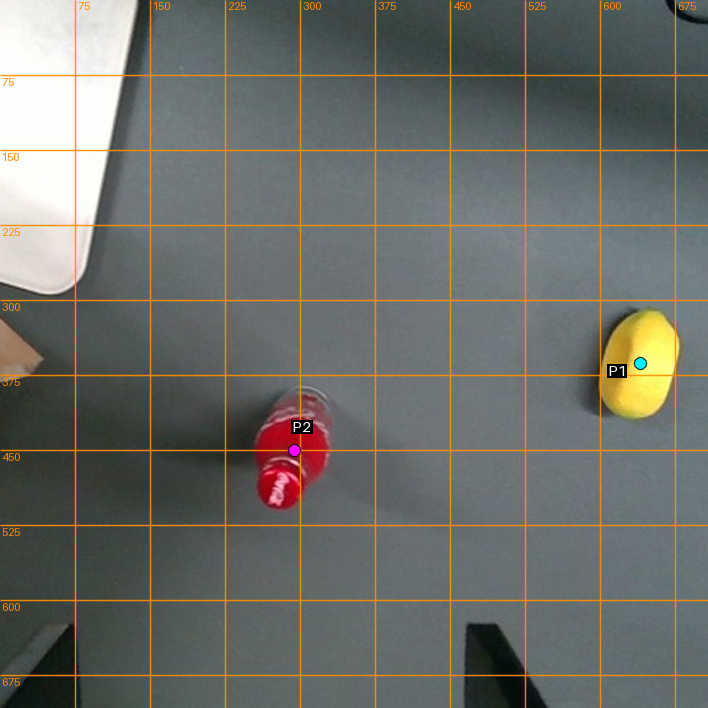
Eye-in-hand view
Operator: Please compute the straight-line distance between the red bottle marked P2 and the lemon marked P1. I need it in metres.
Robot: 0.278 m.
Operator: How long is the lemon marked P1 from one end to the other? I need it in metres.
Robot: 0.087 m.
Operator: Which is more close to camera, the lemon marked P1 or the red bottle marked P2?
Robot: The red bottle.
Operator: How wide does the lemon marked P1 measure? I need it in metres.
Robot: 0.054 m.
